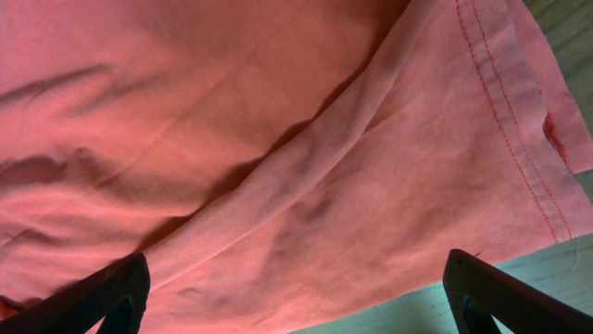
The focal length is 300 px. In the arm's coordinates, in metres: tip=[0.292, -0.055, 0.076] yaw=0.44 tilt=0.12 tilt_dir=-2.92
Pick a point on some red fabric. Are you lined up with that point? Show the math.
Red fabric: pixel (291, 144)
Spot straight below the gripper: (311, 175)
Error right in the image ≈ -0.012 m
Error up in the image ≈ 0.015 m
Image right, in the arm's axes = (cos(yaw), sin(yaw)) = (cos(0.44), sin(0.44)) = (0.905, 0.426)
Image up, in the arm's axes = (-sin(yaw), cos(yaw)) = (-0.426, 0.905)
Move = error right × image right + error up × image up = -0.012 × (0.905, 0.426) + 0.015 × (-0.426, 0.905) = (-0.017, 0.008) m
Goal = tip + move = (0.292, -0.055) + (-0.017, 0.008) = (0.275, -0.047) m
Distance to move = √((-0.017)² + 0.008²) = 0.019 m
Lined up (within 0.02 m)? 0.019 < 0.02, so yes
